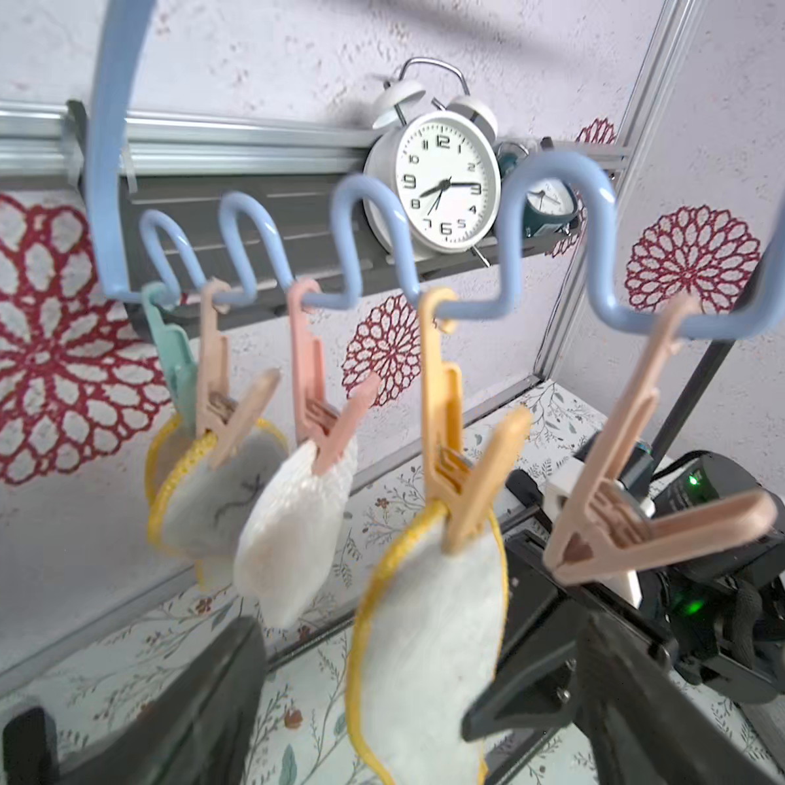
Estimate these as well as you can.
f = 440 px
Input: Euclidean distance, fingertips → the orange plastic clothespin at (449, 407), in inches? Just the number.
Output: 2.7
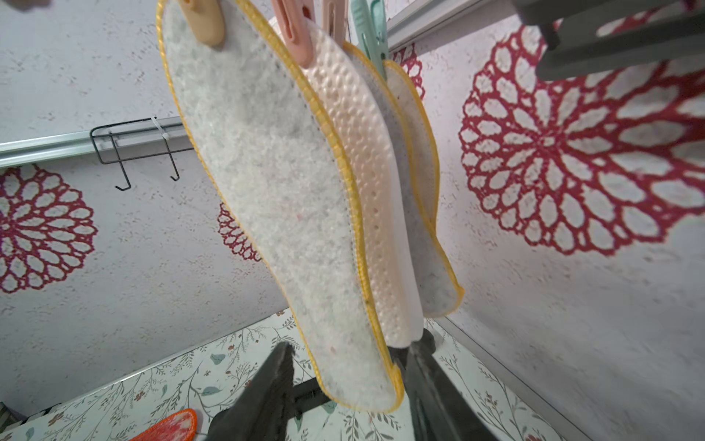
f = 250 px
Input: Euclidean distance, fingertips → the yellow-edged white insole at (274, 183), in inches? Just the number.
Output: 3.0
